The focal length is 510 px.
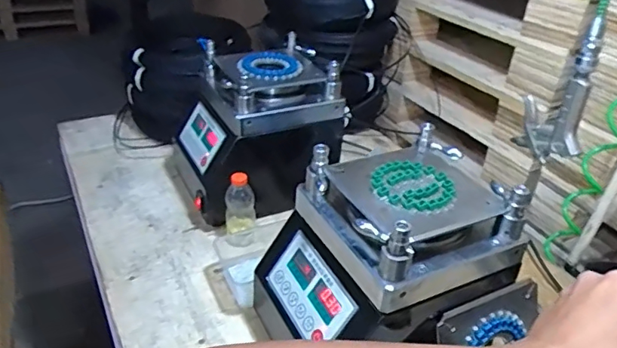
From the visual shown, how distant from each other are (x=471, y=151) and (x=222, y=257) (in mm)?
786

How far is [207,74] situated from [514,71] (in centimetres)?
65.6

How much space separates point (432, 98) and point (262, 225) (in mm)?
622

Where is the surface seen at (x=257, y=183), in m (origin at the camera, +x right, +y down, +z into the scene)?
(-0.102, 0.020, 1.024)

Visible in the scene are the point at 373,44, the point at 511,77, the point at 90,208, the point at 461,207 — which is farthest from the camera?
the point at 373,44

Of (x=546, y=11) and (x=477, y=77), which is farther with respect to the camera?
(x=477, y=77)

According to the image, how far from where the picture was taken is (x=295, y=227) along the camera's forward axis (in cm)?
70.0

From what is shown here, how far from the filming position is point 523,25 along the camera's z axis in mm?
1065

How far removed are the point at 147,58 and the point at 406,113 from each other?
2.412 ft

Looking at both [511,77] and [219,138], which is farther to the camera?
[511,77]

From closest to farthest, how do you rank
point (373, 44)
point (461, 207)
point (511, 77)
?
point (461, 207) < point (511, 77) < point (373, 44)

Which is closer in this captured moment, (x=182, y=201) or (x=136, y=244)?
(x=136, y=244)

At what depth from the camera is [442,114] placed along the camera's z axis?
50.31 inches

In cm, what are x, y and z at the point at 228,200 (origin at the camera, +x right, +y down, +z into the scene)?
(-14.8, 4.9, 94.3)

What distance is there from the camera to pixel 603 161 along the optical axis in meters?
0.94

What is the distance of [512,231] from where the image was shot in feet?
2.04

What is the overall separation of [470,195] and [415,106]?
0.90 m

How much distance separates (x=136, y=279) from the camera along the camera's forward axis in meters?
0.85

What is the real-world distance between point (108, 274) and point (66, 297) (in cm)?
125.6

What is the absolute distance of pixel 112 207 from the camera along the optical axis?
1021 millimetres

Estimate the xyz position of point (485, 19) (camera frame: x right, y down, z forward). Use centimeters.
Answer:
(40.2, -35.2, 116.5)

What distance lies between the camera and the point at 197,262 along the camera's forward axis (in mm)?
913

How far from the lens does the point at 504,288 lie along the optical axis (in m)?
0.66
